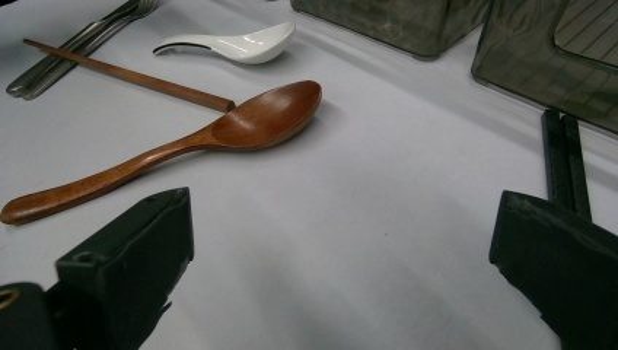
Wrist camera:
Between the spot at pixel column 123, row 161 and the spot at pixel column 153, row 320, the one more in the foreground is the spot at pixel column 153, row 320.
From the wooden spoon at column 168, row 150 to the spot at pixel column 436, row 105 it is 15.3 centimetres.
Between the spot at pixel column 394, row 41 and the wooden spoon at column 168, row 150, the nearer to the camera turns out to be the wooden spoon at column 168, row 150.
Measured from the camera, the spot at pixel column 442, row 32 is 19.6 centimetres away.
